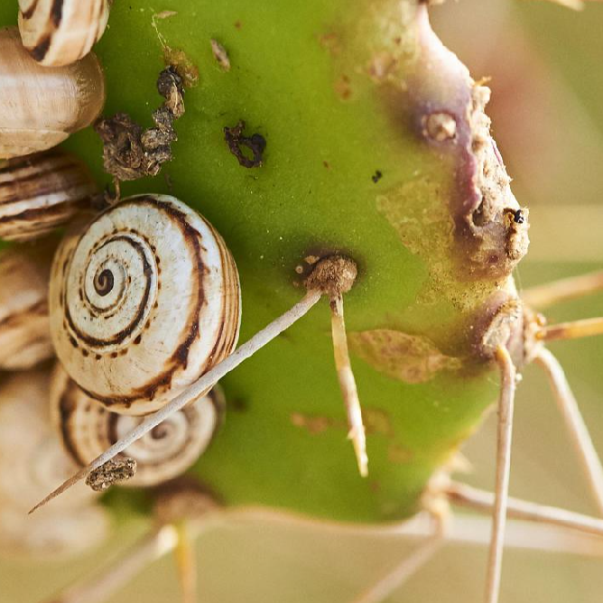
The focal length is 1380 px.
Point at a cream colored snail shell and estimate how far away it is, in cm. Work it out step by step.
Location: (142, 301)
Edges: (114, 409), (173, 198)
Size in pixels = sqrt((173 - 114)^2 + (409 - 198)^2) = 219 px
Actual size ≈ 1.5 cm
Distance from the camera = focal length * actual size / size in pixels = 1380 * 1.5 / 219 = 9.5 cm
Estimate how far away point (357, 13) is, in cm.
9.0
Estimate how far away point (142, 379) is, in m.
0.094
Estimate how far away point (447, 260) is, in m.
0.096
